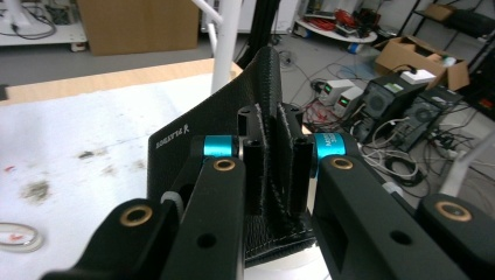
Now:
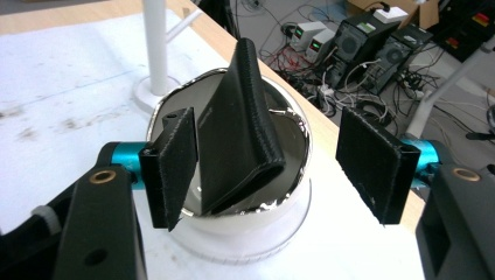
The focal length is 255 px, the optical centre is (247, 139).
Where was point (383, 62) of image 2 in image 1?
[412, 120]
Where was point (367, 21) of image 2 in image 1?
[394, 82]
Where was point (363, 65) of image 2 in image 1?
[391, 123]
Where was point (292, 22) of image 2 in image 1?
[321, 79]
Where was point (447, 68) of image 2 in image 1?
[482, 129]
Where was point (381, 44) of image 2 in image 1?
[409, 104]
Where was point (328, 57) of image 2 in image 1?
[356, 113]
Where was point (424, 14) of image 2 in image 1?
[453, 76]
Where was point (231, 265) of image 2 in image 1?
out of view
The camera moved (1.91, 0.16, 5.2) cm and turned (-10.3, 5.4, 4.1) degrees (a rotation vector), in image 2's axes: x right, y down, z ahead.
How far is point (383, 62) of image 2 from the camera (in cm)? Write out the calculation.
In image 1: (412, 120)
Lens distortion: small
Corrected for the turn = (412, 120) rotated by (10.3, -5.4, -4.1) degrees = (381, 64)
Disparity in x = 381 - 383 = -2 px, too small to triangulate
Estimated depth ≈ 140.9 cm
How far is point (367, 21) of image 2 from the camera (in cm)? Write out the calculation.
In image 1: (394, 82)
Lens distortion: small
Corrected for the turn = (394, 82) rotated by (10.3, -5.4, -4.1) degrees = (365, 26)
Disparity in y = 26 - 21 = 5 px, too small to triangulate
Estimated depth ≈ 130.6 cm
